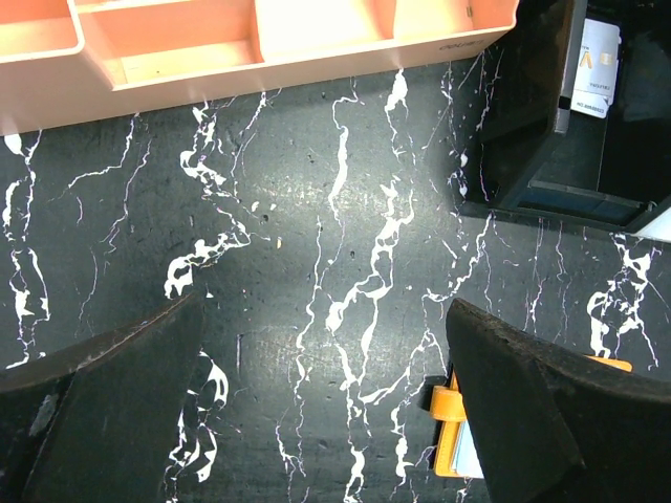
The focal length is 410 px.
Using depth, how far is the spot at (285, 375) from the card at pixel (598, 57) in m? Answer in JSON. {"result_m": 0.330}
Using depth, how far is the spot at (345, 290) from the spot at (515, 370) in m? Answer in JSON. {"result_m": 0.192}
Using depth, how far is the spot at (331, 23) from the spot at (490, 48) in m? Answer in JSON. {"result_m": 0.127}
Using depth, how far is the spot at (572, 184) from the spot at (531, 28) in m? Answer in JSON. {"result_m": 0.119}
